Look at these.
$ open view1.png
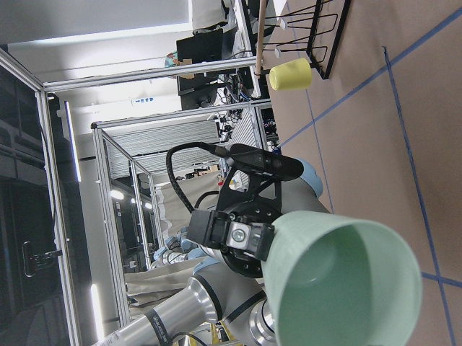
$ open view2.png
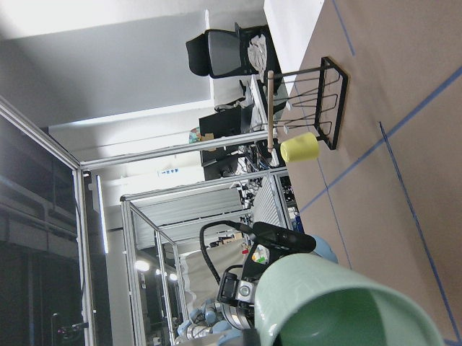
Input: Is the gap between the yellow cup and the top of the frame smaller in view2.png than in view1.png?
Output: No.
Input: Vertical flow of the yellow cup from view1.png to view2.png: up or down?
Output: Down.
